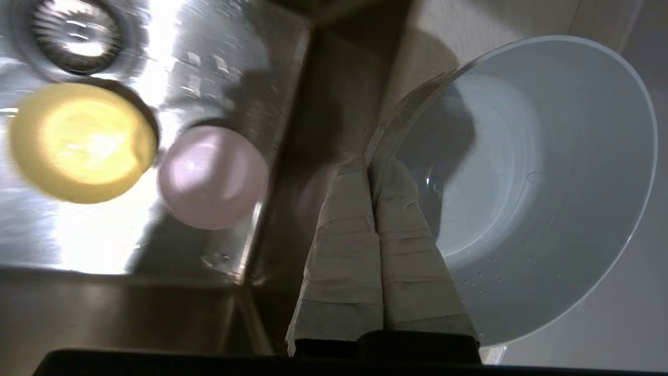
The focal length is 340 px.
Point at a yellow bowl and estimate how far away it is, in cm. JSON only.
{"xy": [82, 136], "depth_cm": 36.3}
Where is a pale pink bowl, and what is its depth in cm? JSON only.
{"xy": [226, 195], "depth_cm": 44.9}
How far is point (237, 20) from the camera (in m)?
0.423
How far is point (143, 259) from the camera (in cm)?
42.8
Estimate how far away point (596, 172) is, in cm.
20.4
